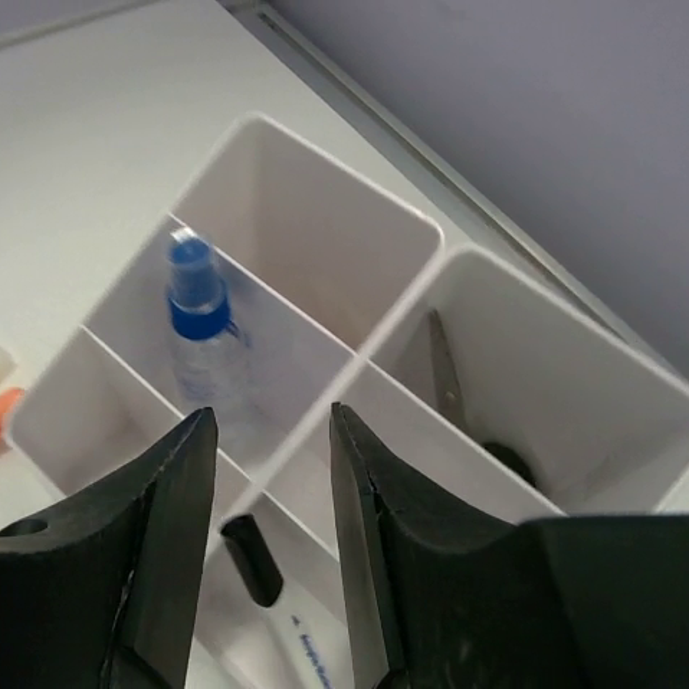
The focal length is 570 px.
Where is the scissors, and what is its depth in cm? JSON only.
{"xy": [450, 402], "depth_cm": 23.4}
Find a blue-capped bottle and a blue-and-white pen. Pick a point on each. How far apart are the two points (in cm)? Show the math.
Blue-capped bottle: pixel (207, 343), depth ≈ 21.4 cm
Blue-and-white pen: pixel (246, 544), depth ≈ 18.0 cm
Difference across the image ≈ 6.6 cm
Depth difference = 21.4 − 18.0 = 3.4 cm
Total distance = √(difference across the image² + depth difference²) = √(6.6² + 3.4²) = 7.4 cm
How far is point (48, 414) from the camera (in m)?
0.228
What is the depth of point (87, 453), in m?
0.266
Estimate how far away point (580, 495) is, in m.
0.214
